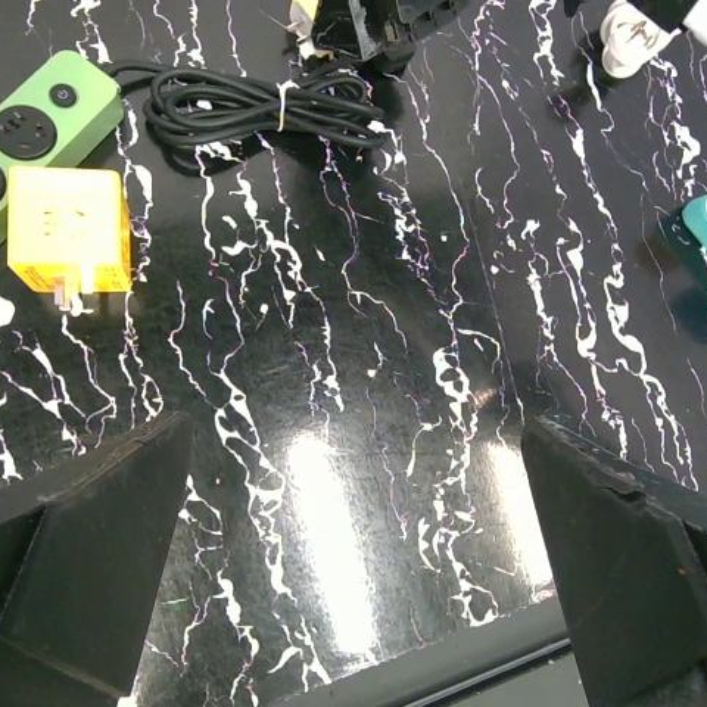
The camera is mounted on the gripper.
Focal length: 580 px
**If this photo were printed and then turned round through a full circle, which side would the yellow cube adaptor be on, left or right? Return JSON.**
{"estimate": "left"}

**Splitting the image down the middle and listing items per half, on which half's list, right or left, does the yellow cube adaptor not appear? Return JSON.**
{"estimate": "right"}

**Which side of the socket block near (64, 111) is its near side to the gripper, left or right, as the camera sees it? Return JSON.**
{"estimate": "right"}

